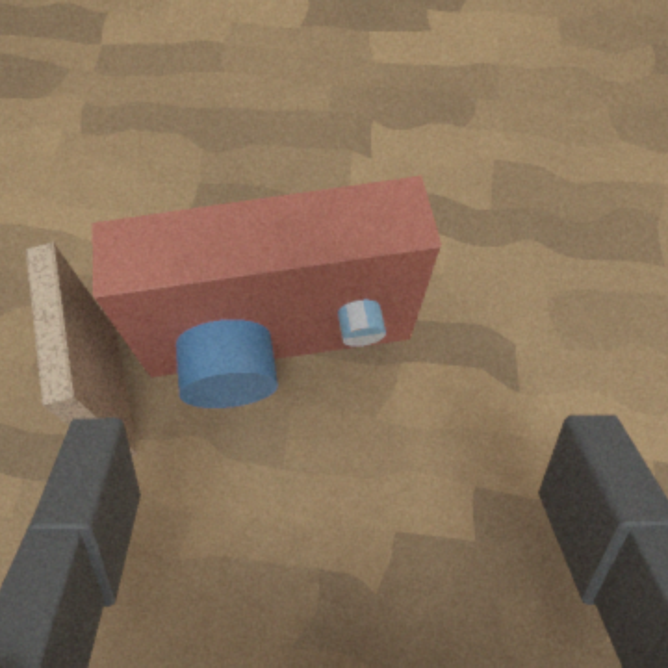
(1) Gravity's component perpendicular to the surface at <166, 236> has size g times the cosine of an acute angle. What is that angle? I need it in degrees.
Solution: 0
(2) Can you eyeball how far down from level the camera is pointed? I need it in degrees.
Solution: 65
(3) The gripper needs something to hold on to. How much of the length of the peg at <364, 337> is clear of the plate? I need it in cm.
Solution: 0.9
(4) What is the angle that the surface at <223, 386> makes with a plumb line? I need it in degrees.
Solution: 0
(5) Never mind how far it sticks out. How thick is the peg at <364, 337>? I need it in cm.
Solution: 1.3
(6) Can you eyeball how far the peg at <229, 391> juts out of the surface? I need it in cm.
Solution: 1.7
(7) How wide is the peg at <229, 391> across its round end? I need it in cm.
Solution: 3.0
